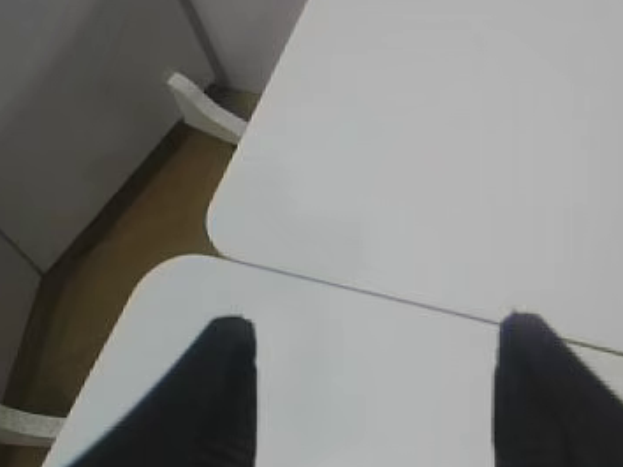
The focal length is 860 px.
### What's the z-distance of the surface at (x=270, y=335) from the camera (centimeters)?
42.7 centimeters or so.

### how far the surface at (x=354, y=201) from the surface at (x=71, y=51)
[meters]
roughly 0.800 meters

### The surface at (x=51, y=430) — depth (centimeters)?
113.0 centimeters or so.

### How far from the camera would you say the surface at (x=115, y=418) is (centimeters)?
42.5 centimeters.

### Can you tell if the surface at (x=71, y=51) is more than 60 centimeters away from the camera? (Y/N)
Y

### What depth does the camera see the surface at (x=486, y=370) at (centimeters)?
I'd estimate 39.3 centimeters.

